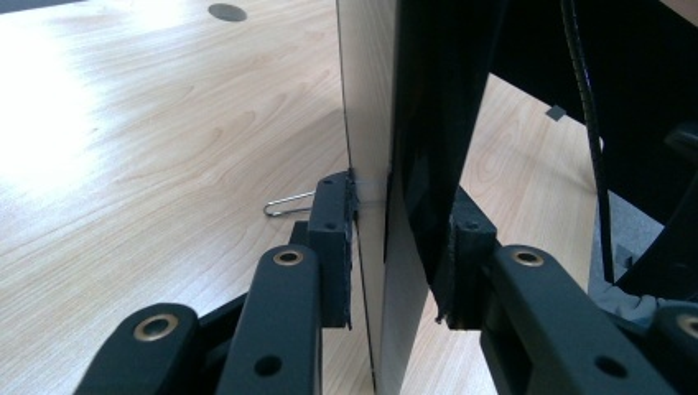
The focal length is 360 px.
- How far are point x=269, y=165 and point x=84, y=346 from each other? In cm, please. Use a full sentence.
- The vector from point x=269, y=165 to point x=84, y=346 has a length of 17.7 cm.
- Determine the distance from point x=366, y=334 to point x=206, y=71. In cm, please. Use a full sentence.
- In the real scene, point x=366, y=334 and point x=206, y=71 are separated by 30.8 cm, point to point.
- What's the camera depth reading for point x=97, y=81? In cm, please. Use a full sentence.
- The estimated depth of point x=97, y=81 from the camera is 32.0 cm.
- Which of point x=269, y=165 or point x=366, y=334 is the shorter distance from the camera? Use a full sentence.
- Measured from the camera, the closer of point x=269, y=165 and point x=366, y=334 is point x=366, y=334.
- What's the distance to point x=84, y=346 from the camera position? In cm, please. Use a full sentence.
- Measured from the camera, point x=84, y=346 is 19.0 cm away.
